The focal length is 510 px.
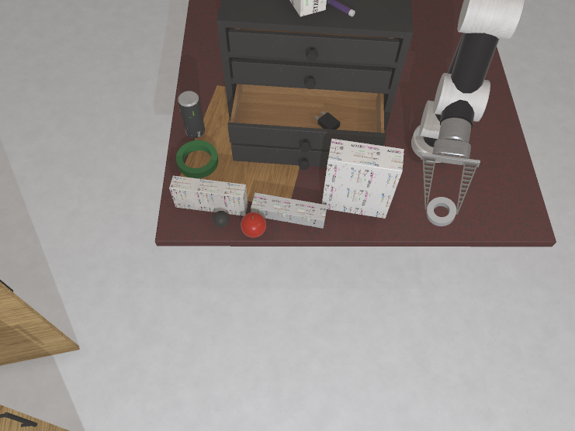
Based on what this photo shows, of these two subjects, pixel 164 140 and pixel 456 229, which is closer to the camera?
pixel 456 229

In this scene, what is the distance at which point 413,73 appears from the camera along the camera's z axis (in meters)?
1.528

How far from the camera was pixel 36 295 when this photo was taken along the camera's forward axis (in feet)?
6.571

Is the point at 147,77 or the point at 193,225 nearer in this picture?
the point at 193,225

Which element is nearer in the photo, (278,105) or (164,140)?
(278,105)

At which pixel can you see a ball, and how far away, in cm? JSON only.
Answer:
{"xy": [220, 218], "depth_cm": 122.0}

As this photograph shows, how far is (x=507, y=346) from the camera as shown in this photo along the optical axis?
1927mm

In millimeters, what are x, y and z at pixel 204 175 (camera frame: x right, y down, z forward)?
(-217, -104, 1319)

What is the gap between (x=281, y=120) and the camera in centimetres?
129.0

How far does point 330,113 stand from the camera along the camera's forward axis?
130.3 centimetres

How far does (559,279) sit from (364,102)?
1.298 meters

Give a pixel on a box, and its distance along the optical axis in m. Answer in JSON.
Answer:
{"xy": [361, 177], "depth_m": 1.141}

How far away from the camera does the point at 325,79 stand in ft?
3.971

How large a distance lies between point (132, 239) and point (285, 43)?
1297mm

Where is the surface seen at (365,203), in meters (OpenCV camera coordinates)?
(0.190, -0.029, 1.227)

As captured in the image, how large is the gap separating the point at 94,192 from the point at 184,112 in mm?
1134

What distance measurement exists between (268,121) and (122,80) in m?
1.603

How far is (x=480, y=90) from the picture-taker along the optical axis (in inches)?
43.26

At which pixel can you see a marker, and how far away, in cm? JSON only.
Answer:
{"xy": [340, 6], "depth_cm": 111.3}

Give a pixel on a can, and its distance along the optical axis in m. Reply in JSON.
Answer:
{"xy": [192, 114], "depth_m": 1.303}

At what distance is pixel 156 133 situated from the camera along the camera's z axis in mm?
2424
